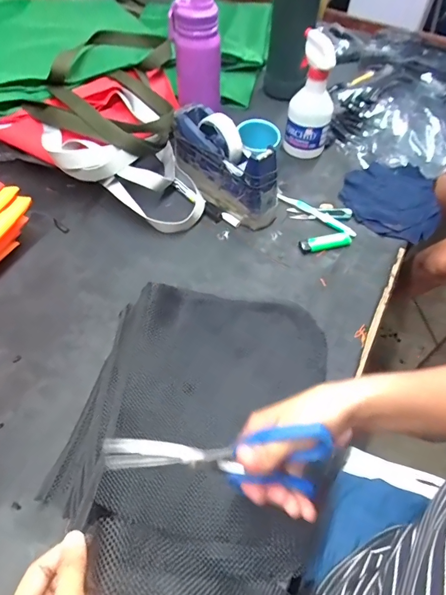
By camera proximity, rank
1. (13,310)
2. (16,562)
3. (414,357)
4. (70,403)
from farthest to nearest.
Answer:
(414,357)
(13,310)
(70,403)
(16,562)

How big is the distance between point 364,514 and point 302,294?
0.278 meters

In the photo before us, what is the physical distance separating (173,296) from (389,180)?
459 millimetres

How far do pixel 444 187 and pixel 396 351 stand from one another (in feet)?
2.147

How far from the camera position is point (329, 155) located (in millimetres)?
737

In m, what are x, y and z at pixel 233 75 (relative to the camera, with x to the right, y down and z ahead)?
(0.025, -0.530, 0.911)

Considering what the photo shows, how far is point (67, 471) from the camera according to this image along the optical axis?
0.385 meters

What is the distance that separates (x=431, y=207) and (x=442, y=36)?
1110 mm

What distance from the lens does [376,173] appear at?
2.305 feet

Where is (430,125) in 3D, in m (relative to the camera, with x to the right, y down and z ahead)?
(0.395, -0.327, 0.727)

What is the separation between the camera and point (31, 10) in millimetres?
858

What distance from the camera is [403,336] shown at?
4.724ft

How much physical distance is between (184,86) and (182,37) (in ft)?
0.261

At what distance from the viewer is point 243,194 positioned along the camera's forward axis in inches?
22.68

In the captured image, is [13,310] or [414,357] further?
[414,357]

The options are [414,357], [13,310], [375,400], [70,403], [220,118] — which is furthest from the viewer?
[414,357]

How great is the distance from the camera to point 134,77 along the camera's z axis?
0.701 m

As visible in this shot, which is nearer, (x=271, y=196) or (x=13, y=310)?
(x=13, y=310)

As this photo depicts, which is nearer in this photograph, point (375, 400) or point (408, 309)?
point (375, 400)

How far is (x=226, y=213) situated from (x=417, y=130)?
42.1cm

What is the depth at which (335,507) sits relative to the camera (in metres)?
0.450

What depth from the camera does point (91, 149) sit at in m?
0.602

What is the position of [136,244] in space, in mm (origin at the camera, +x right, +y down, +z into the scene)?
(-132, -81, 579)
